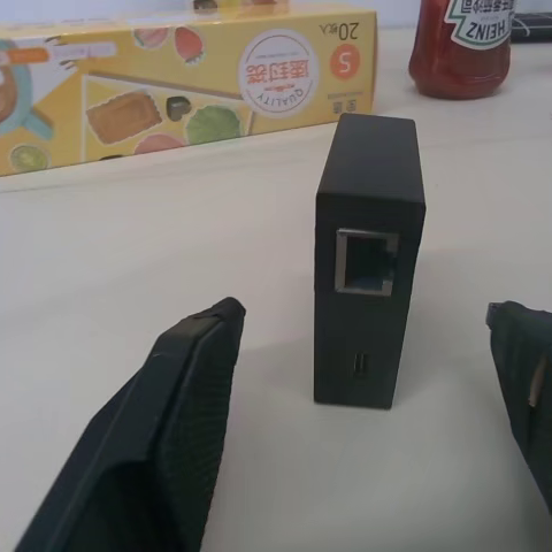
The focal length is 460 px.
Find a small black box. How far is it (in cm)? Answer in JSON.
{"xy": [369, 217], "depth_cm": 8.0}
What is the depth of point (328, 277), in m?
0.087
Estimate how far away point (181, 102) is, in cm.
24.1
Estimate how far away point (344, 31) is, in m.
0.253
